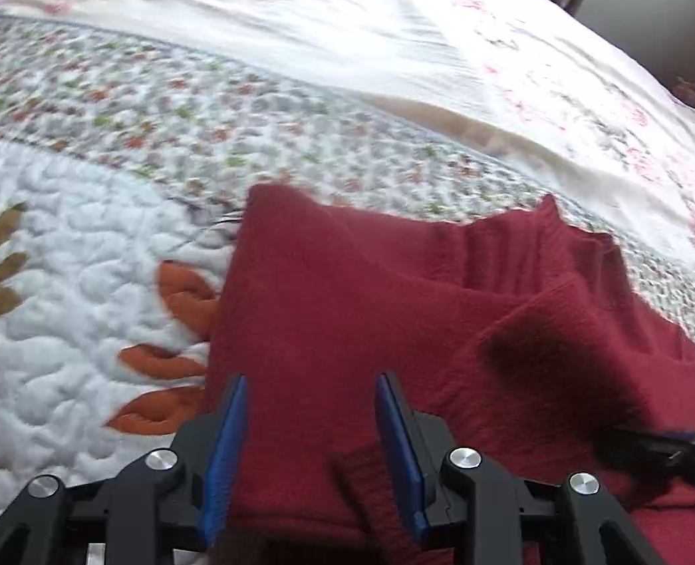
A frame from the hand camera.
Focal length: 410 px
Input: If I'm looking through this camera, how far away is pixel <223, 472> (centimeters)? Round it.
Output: Depth: 8 cm.
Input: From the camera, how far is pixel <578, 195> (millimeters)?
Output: Somewhere near 392 mm.
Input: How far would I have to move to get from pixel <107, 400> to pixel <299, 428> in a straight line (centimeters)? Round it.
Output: Close to 8 cm.
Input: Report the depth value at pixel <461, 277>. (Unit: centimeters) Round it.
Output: Its depth is about 24 cm.
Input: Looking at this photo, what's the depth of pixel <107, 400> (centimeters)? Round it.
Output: Around 14 cm.
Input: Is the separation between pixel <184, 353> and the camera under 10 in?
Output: yes
